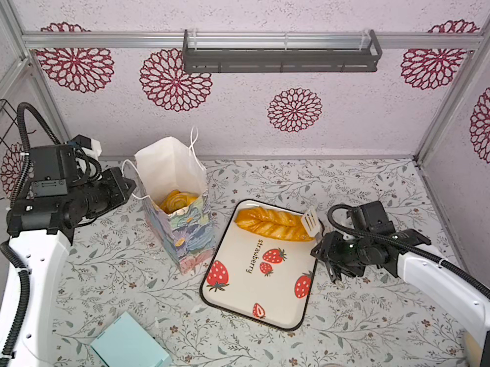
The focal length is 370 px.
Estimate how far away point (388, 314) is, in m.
0.91
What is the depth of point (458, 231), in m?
1.11
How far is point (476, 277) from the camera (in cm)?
101.3
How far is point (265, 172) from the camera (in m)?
1.21
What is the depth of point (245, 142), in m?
1.25
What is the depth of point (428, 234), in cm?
105.3
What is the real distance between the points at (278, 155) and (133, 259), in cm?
60.5
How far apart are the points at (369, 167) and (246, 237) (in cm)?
50.7
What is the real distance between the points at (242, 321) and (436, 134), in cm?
86.0
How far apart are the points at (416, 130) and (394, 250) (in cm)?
74.9
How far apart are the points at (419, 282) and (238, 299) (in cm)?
46.5
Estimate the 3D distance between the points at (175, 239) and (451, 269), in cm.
54.5
